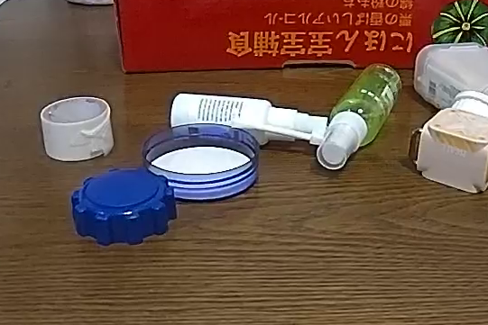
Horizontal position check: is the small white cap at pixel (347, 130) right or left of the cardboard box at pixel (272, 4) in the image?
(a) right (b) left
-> a
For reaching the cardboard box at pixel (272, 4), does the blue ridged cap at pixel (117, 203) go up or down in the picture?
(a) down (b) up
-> b
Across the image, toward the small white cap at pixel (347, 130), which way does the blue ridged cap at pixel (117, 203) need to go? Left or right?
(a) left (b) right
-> b
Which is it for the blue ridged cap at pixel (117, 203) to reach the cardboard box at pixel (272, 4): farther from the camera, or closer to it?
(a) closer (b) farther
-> b
